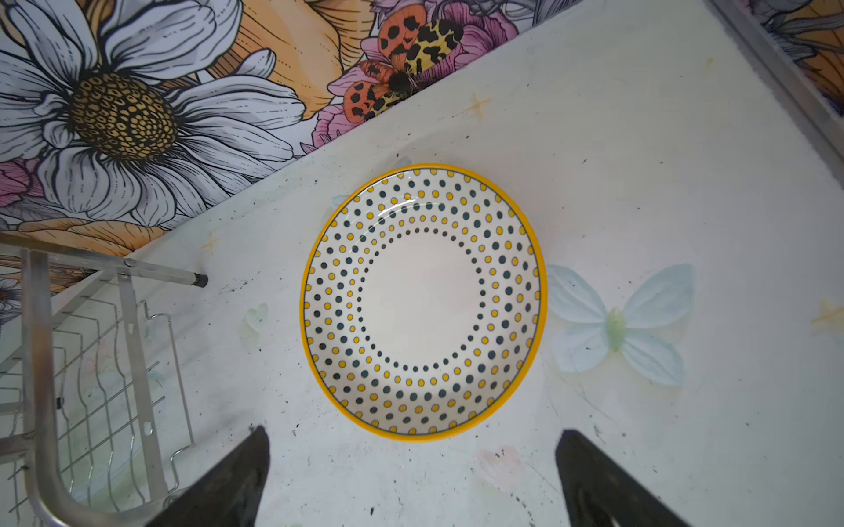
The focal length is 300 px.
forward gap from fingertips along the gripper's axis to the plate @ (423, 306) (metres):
0.164
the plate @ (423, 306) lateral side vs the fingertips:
right
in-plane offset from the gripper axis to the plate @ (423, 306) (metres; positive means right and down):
[0.011, 0.052]
